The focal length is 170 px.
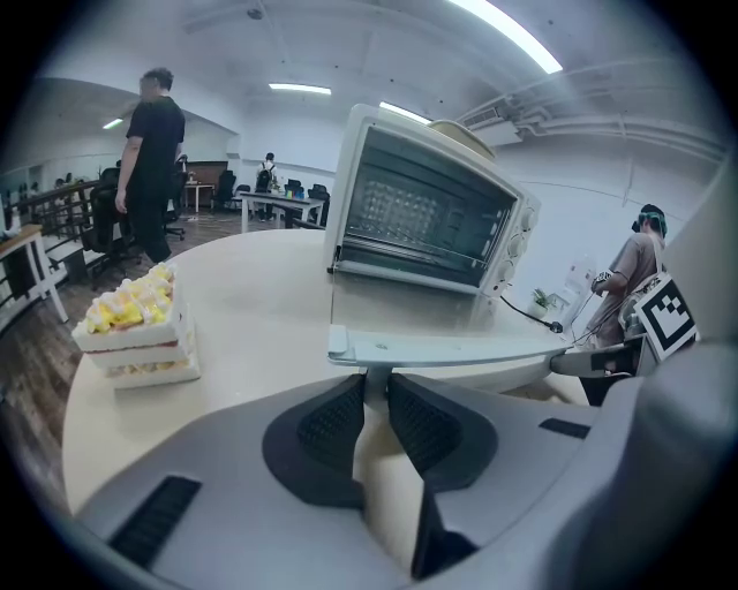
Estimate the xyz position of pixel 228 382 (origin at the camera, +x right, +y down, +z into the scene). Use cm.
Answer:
(-11.2, 7.2, 10.5)

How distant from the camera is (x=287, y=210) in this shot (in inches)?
45.11

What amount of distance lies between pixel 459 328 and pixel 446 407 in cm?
21.2

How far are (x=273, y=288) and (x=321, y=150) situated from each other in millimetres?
4558

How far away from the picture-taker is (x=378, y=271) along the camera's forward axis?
29.8 centimetres

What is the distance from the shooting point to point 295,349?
155 mm

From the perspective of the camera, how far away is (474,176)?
0.254 meters

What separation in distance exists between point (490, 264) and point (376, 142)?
324mm

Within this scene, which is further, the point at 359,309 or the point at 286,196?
the point at 286,196

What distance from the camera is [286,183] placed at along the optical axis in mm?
3470

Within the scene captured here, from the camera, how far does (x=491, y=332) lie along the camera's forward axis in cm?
26.4

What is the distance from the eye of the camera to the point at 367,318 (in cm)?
22.3

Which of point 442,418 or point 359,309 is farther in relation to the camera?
point 359,309

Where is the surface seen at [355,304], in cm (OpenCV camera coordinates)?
(-2.2, 2.0, 24.5)

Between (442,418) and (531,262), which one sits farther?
(531,262)

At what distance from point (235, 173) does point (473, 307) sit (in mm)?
5474

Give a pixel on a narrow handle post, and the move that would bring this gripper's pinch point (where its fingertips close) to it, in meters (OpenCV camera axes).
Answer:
(373,377), offset (-0.007, 0.002, -0.007)

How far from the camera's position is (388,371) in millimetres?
103
